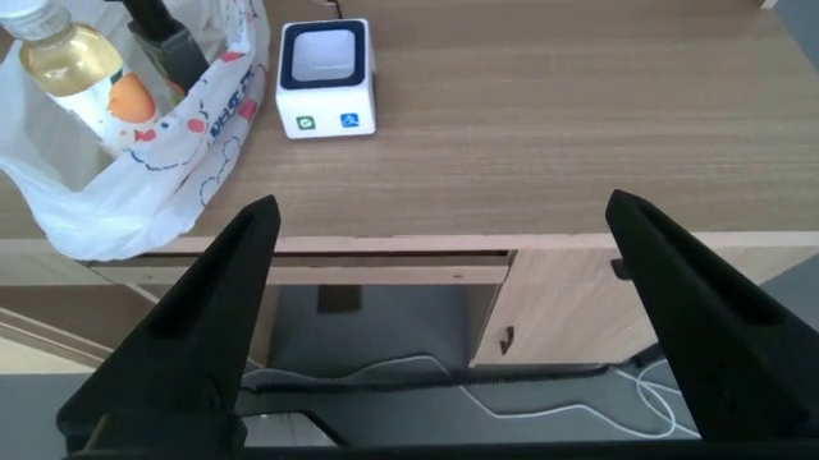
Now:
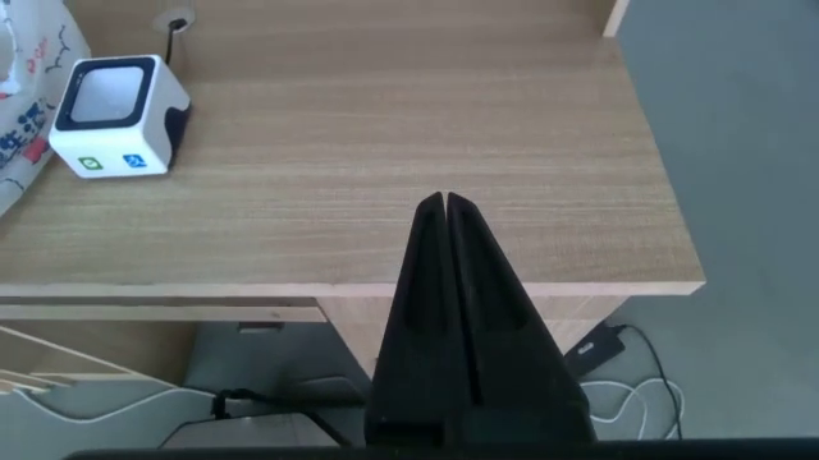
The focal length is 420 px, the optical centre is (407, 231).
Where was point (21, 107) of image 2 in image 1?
[245, 68]
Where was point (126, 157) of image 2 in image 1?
[342, 116]
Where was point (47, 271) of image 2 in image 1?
[282, 224]
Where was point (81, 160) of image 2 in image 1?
[298, 119]
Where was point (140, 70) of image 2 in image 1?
[349, 33]
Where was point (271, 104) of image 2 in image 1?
[453, 71]
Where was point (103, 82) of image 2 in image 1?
[312, 44]
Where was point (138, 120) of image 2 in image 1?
[362, 79]
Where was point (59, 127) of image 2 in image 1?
[285, 86]
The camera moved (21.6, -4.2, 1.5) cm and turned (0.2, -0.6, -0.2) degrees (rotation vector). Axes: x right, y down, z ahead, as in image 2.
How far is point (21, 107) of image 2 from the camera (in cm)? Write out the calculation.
Same point in image 1: (245, 68)
Lens distortion: small
Without the rotation = (245, 68) rotated by (-0.2, 0.6, 0.2) degrees = (251, 70)
Parallax in x = 251 - 21 = 230 px
Pixels from centre = 251 - 407 = -156 px
Depth = (focal length · move right - pixels from centre · move ahead) / parallax = (420 · 21.6 - (-156) · 1.5) / 230 = (9072 - (-234)) / 230 = 9306 / 230 = 40.5 cm
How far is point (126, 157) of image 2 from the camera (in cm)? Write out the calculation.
Same point in image 1: (342, 116)
Lens distortion: small
Without the rotation = (342, 116) rotated by (-0.2, 0.6, 0.2) degrees = (347, 118)
Parallax in x = 347 - 126 = 221 px
Pixels from centre = 347 - 407 = -60 px
Depth = (focal length · move right - pixels from centre · move ahead) / parallax = (420 · 21.6 - (-60) · 1.5) / 221 = (9072 - (-90)) / 221 = 9162 / 221 = 41.5 cm
